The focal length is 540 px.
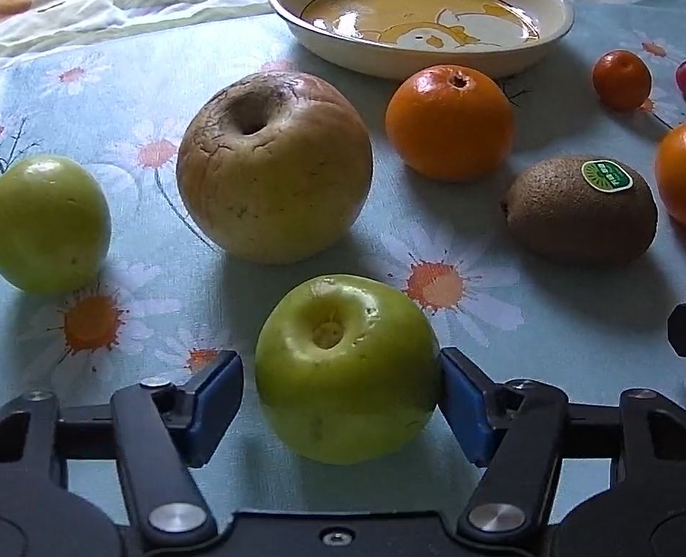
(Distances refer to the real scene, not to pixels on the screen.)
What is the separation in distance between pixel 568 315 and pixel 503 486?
5.39 inches

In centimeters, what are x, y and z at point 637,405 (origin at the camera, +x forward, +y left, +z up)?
(9.1, -5.6, -2.5)

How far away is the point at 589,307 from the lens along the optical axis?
195 mm

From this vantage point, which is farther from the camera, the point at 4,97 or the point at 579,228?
the point at 4,97

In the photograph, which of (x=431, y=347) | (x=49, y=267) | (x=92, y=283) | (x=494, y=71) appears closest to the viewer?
(x=431, y=347)

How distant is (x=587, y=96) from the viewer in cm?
29.0

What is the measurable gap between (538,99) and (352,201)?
164 mm

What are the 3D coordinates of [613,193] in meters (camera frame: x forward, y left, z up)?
(0.184, -0.102, 0.031)

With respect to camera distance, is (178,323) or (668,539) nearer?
(668,539)

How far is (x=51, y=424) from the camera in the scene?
0.278ft

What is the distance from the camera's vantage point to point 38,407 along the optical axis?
0.089 metres

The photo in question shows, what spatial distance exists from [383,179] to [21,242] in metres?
0.156

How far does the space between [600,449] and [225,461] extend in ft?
0.366

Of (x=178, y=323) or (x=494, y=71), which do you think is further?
(x=494, y=71)

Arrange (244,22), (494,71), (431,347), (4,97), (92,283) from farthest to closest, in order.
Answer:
(244,22) > (4,97) > (494,71) > (92,283) > (431,347)

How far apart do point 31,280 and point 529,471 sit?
7.02 inches

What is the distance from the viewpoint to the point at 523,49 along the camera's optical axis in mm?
255

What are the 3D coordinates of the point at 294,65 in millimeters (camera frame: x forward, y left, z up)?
(309, 30, 128)

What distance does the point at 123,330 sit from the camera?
19.1cm

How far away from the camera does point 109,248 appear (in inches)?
7.86

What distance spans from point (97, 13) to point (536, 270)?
0.916 meters

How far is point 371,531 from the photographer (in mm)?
63

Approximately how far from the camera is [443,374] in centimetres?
13.5
